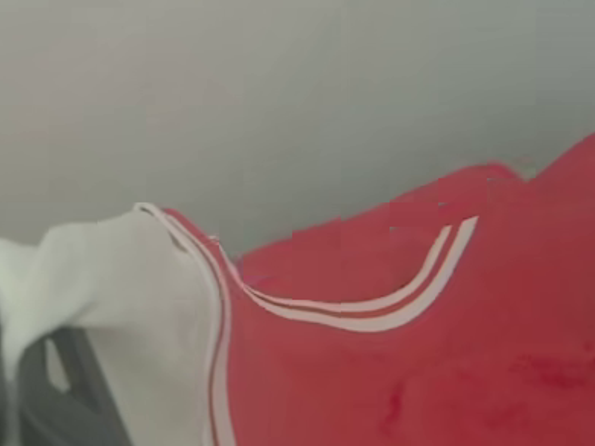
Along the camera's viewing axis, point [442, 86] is 58.7 centimetres out.
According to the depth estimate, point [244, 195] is 54.3 centimetres from the camera.
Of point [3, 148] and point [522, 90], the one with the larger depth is point [522, 90].
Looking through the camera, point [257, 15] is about 46.2 centimetres away.
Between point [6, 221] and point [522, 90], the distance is 40.3 centimetres.
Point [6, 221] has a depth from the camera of 44.1 centimetres.
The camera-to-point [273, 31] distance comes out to 47.4 centimetres.
